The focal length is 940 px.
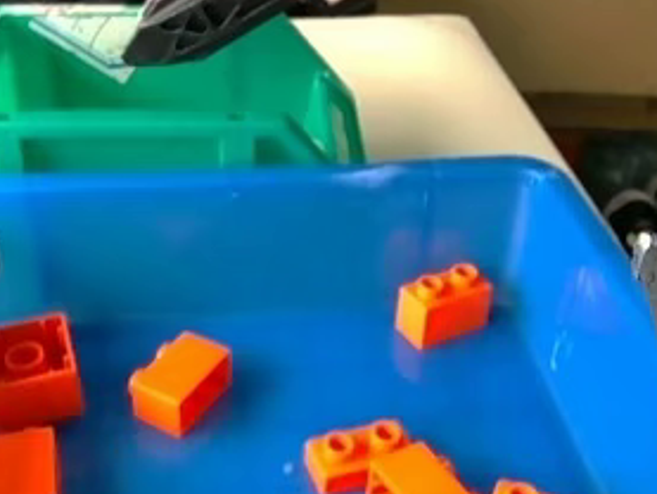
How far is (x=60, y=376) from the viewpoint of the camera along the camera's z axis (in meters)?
0.290

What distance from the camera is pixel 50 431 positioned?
27.8 centimetres

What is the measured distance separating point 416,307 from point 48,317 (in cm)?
12.9

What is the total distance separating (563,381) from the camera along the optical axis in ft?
1.048

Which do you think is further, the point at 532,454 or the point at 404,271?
the point at 404,271

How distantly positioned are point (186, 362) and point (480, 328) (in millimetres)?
114

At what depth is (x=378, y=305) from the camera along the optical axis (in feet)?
1.186

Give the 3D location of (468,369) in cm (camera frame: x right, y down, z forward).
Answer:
(4.8, 4.3, 33.8)

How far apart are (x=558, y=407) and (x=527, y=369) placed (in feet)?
0.071

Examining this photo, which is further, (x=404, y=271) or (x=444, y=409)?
(x=404, y=271)

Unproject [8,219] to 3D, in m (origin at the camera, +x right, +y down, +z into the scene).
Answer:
(-0.114, -0.009, 0.322)

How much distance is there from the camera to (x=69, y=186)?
320 mm

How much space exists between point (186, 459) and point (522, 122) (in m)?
0.311

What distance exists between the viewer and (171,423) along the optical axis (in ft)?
0.973

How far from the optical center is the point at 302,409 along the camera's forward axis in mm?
316

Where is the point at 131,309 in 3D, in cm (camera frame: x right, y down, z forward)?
(-7.4, 2.3, 34.4)

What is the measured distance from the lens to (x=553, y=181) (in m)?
0.339

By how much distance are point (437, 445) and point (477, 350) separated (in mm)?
52

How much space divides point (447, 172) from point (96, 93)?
0.642 ft

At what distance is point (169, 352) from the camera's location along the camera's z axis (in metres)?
0.311
